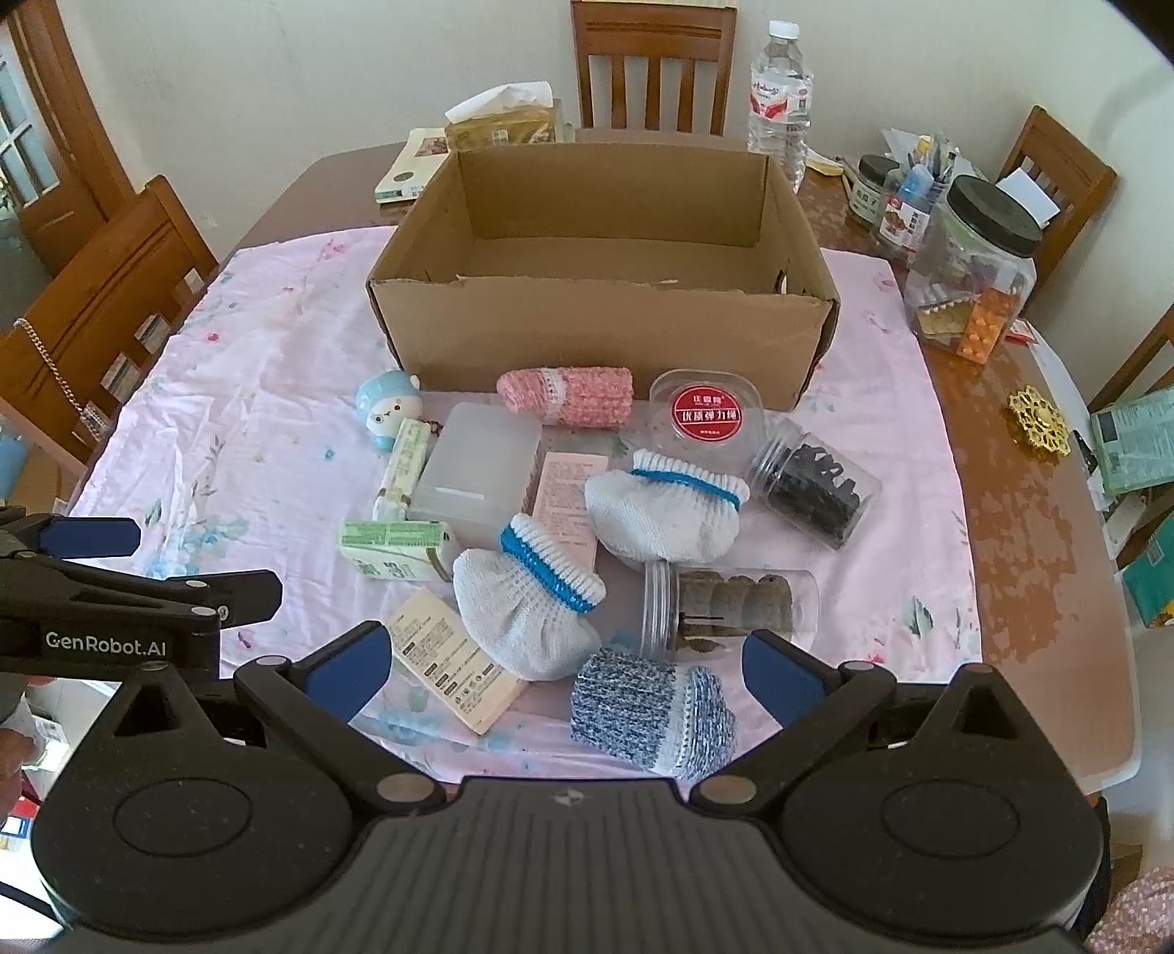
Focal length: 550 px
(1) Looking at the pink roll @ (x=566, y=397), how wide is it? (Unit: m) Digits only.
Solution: 0.035
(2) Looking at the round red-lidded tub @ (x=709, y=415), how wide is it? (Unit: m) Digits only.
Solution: 0.073
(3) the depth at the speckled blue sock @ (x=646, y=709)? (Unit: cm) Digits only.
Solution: 23.7
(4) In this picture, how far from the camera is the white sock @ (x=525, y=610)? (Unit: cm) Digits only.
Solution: 26.3
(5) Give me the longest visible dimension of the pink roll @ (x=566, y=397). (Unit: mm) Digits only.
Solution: 83
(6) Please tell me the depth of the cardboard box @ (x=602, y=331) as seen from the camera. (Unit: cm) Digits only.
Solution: 32.3
